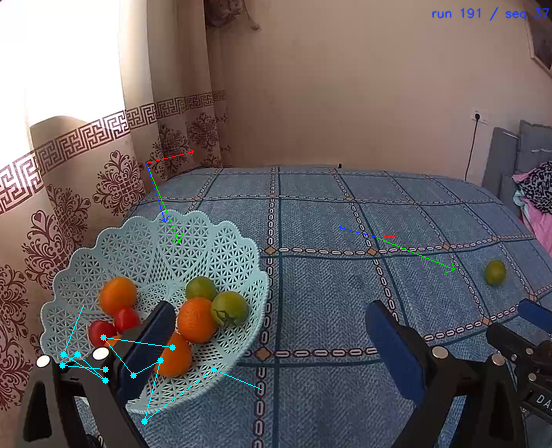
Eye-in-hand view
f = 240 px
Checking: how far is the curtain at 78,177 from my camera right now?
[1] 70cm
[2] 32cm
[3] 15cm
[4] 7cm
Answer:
2
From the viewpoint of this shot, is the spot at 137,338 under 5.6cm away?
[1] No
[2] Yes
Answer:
1
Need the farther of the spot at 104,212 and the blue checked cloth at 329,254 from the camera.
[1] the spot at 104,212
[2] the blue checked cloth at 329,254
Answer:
1
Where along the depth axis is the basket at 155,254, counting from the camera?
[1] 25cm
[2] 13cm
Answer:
1
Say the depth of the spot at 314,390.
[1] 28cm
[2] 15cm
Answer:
2
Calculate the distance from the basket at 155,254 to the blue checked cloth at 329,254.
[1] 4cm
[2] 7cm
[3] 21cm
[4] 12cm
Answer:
3
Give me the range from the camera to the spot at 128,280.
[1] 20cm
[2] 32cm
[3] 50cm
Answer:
1
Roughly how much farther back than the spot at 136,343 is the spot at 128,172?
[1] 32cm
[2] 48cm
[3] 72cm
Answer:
1
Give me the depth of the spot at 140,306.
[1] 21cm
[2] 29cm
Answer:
1
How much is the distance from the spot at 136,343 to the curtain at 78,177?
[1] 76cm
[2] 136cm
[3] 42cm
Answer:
3
